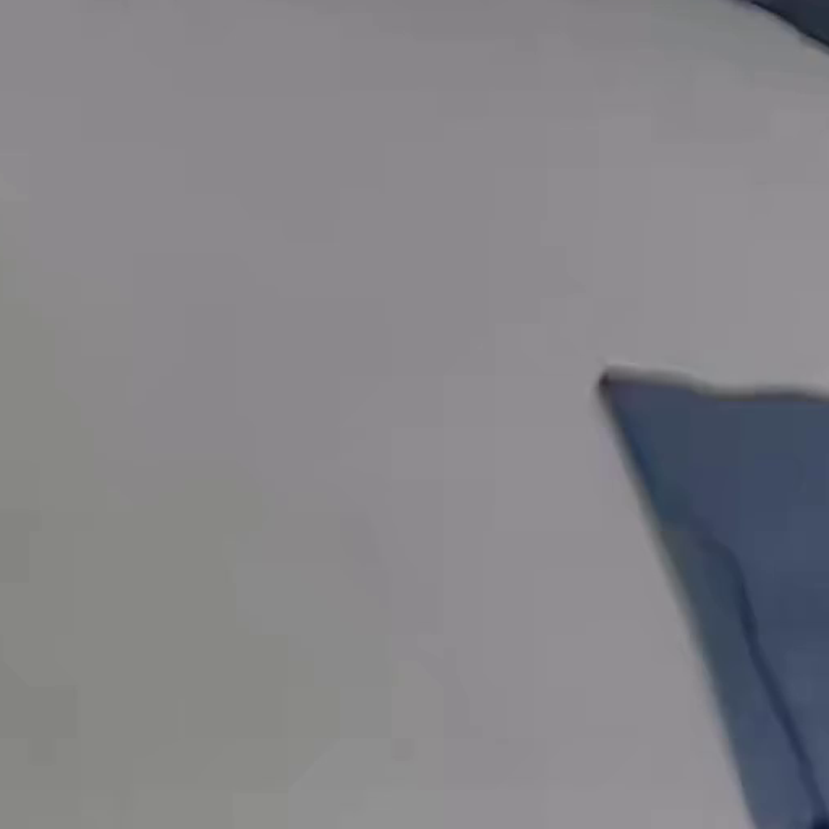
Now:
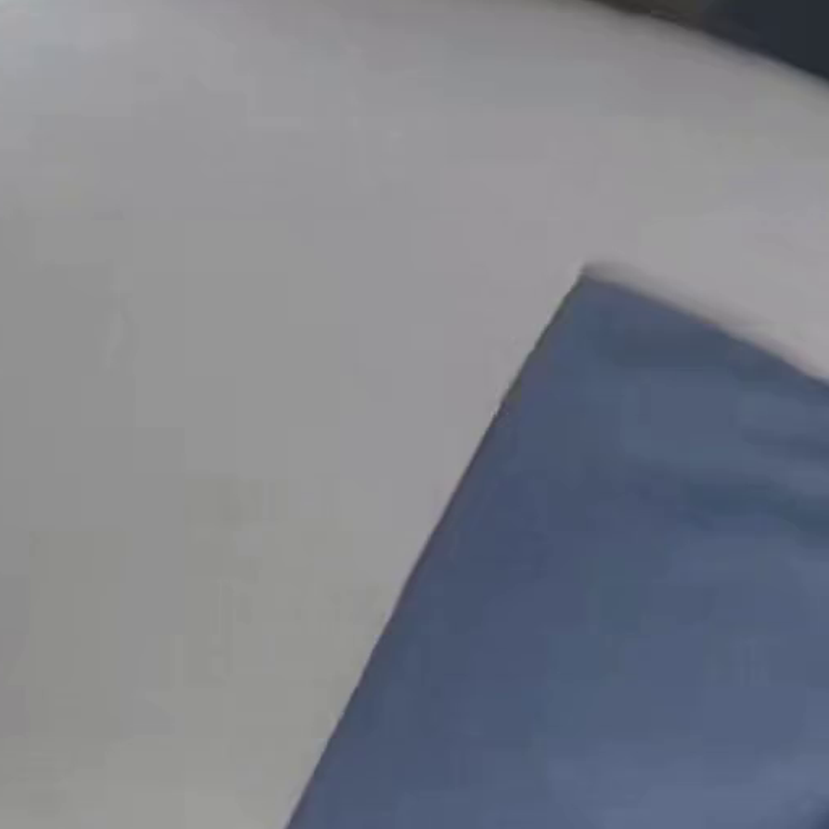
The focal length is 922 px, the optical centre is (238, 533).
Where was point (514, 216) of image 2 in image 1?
[0, 221]
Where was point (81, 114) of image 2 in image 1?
out of view
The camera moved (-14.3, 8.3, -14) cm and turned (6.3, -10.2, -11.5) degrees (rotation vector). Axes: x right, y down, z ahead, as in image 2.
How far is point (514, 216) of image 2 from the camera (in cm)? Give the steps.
In image 1: (0, 221)
Lens distortion: too large to triangulate
Estimated depth ≈ 42.5 cm
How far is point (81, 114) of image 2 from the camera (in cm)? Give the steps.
In image 1: out of view, so can't triangulate
Estimated depth ≈ 47.1 cm
